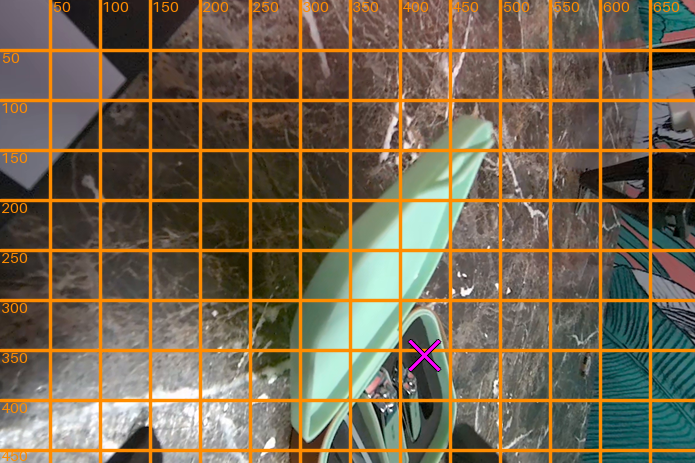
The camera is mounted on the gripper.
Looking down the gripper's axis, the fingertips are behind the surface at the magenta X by 4.3 in.
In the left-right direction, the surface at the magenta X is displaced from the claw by 2.9 in right.
